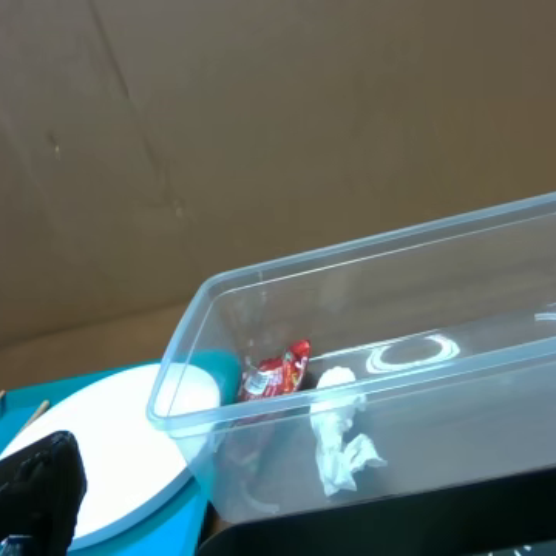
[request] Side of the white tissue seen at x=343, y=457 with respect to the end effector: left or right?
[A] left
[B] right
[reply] B
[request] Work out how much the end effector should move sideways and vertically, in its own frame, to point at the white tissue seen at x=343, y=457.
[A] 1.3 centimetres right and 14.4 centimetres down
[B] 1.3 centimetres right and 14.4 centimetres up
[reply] A
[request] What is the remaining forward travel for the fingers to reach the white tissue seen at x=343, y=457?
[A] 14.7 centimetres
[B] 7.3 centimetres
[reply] A
